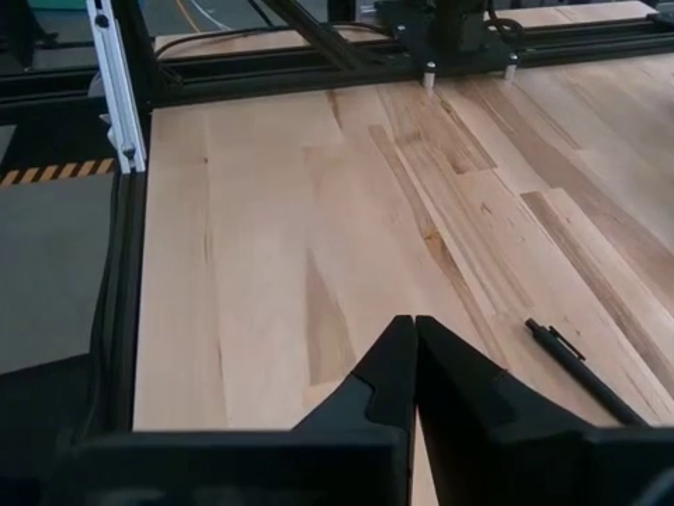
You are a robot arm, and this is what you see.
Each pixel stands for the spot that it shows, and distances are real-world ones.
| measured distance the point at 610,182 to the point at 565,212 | 72 mm |
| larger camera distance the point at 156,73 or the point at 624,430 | the point at 156,73 |
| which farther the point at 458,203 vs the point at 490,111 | the point at 490,111 |
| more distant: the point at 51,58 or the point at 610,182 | the point at 51,58 |
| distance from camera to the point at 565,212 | 373 mm |
